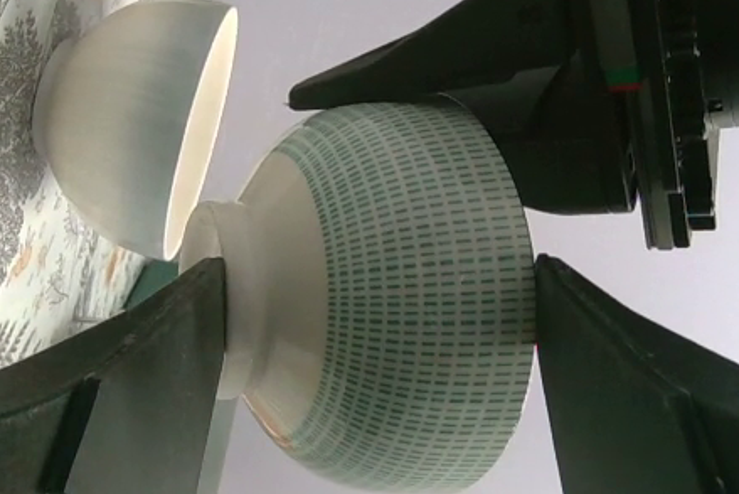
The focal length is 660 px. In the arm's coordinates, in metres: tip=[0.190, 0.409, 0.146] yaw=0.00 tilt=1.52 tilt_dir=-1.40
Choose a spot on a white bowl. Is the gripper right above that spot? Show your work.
White bowl: at (127, 117)
Going straight down, the gripper lands at: (252, 243)
Error right in the picture ~ -0.050 m
Error up in the picture ~ -0.098 m, ignoring height (the point only appears above the landing spot because of the viewpoint)
Picture right, in the arm's axes = (cos(yaw), sin(yaw)) = (cos(0.00), sin(0.00)) = (1.000, 0.000)
Picture up, in the arm's axes = (-sin(yaw), cos(yaw)) = (0.000, 1.000)
Move = error right * picture right + error up * picture up = -0.050 * (1.000, 0.000) + (-0.098) * (0.000, 1.000) = (-0.050, -0.098) m
New position = tip + move = (0.190, 0.409) + (-0.050, -0.098) = (0.140, 0.311) m
Length of the move = sqrt((-0.050)**2 + (-0.098)**2) = 0.110 m
Lined up (within 0.02 m)? 0.110 >= 0.02, so no
